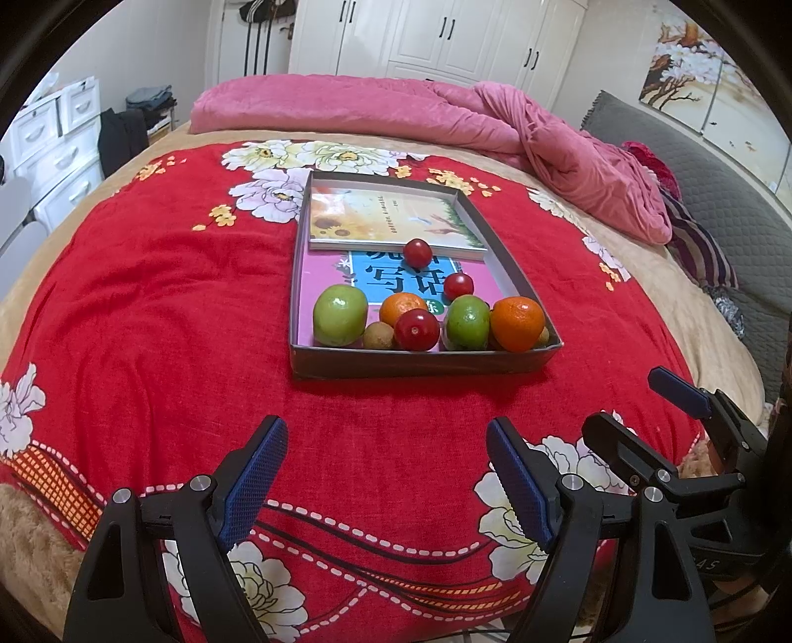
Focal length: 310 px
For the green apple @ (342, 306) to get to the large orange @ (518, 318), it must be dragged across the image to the right.
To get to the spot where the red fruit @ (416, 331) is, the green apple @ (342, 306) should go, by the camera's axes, 50 millimeters to the right, 17 millimeters down and 8 millimeters back.
